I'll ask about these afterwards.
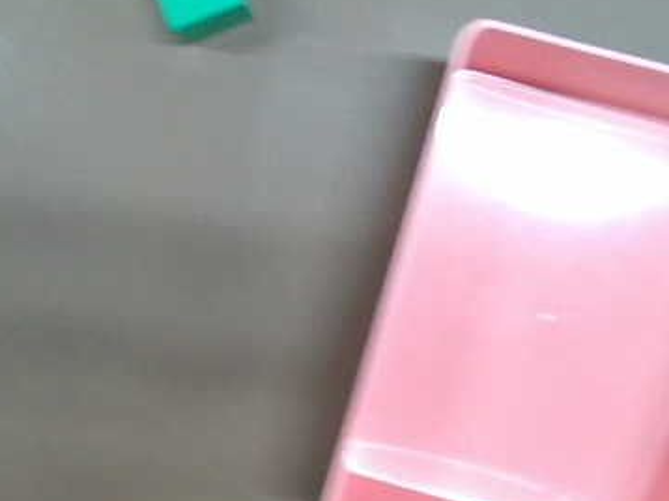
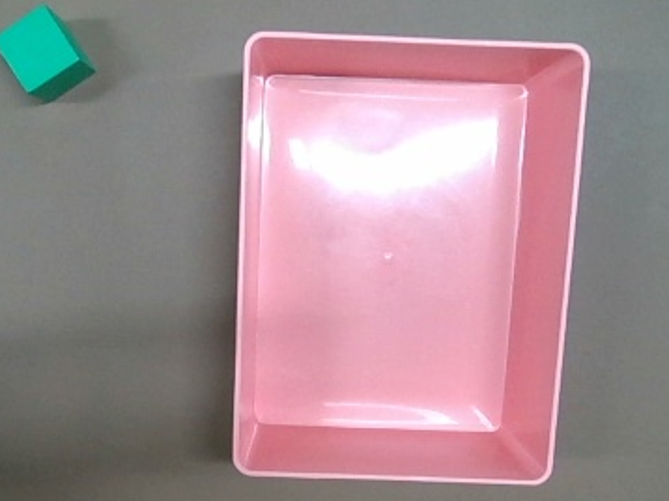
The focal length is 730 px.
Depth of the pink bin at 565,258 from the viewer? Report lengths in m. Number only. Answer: 0.541
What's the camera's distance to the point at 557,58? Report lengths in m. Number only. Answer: 0.549
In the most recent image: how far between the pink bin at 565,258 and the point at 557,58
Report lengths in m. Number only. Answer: 0.145
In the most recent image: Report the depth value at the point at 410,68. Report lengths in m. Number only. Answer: 0.587
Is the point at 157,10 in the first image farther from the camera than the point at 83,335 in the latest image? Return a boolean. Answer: False
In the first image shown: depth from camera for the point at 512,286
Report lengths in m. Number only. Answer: 0.517
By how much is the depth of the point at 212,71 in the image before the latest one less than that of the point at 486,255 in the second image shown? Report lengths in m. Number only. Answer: 0.127
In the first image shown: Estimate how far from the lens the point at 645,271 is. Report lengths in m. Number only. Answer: 0.511
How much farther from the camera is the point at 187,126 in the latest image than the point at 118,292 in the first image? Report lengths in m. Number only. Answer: 0.084
